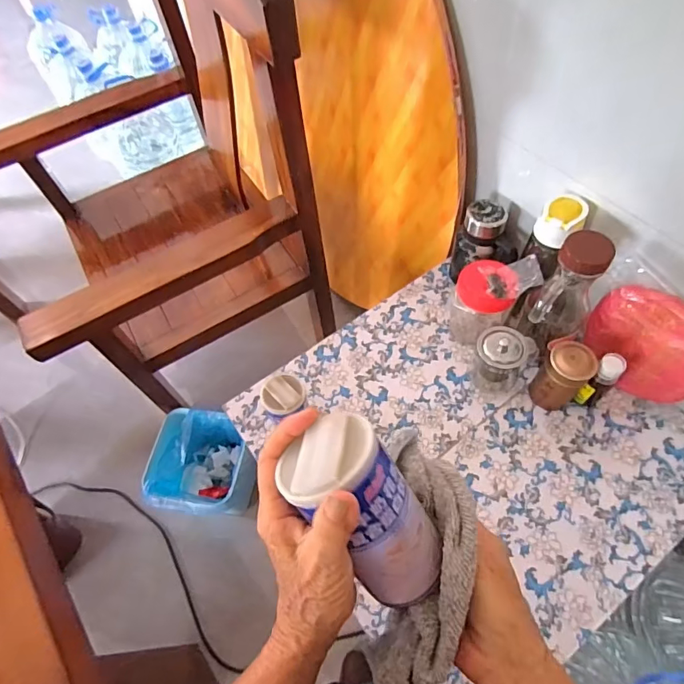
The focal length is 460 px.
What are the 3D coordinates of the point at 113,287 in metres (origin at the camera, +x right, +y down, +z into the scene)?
(-0.423, -0.100, 0.850)

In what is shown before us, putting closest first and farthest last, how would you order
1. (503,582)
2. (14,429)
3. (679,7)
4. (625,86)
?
(503,582)
(679,7)
(625,86)
(14,429)

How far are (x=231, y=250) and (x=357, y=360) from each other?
322mm

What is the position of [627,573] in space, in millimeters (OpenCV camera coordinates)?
(386, 314, 621)

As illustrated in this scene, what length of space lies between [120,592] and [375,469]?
1.208 metres

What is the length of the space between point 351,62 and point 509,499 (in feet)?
2.711

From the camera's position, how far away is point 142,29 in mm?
1762

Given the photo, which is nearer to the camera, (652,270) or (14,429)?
(652,270)

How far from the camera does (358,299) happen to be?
4.629 ft

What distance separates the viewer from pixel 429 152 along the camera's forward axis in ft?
2.695

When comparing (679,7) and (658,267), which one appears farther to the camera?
(658,267)

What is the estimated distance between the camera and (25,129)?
114.9cm

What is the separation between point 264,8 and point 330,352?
52.0 centimetres

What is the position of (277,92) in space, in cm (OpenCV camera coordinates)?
(-9.8, -38.0, 69.8)

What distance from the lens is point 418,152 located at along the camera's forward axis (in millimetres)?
846

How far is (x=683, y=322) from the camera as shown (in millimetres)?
621

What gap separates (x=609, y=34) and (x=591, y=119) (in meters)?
0.094

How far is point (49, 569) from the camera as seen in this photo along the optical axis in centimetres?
54.5

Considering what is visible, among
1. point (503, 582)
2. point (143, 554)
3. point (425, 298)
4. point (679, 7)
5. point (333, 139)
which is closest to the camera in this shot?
point (503, 582)

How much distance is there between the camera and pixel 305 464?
27.1cm

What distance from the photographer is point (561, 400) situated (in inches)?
28.25

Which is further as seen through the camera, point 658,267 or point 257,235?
point 257,235

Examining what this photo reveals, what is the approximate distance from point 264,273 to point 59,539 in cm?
80.4
